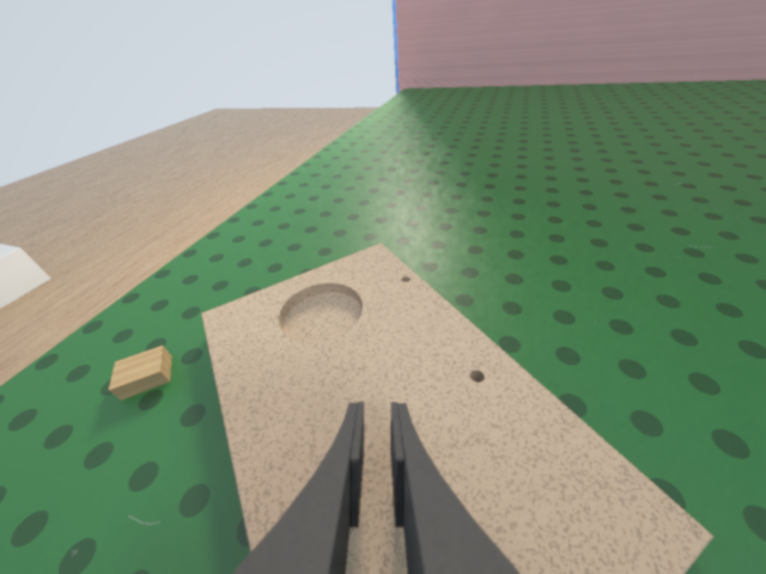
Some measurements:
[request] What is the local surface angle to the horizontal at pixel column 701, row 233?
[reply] 0 degrees.
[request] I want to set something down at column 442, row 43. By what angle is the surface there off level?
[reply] 90 degrees.
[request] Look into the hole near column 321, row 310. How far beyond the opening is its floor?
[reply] 0.3 inches.
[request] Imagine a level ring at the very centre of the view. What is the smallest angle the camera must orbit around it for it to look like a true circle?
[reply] 49 degrees.
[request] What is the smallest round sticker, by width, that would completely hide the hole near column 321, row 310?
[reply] 1.8 inches.
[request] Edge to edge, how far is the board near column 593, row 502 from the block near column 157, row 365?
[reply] 0.9 inches.
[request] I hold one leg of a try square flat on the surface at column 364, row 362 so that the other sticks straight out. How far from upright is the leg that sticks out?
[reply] 0 degrees.
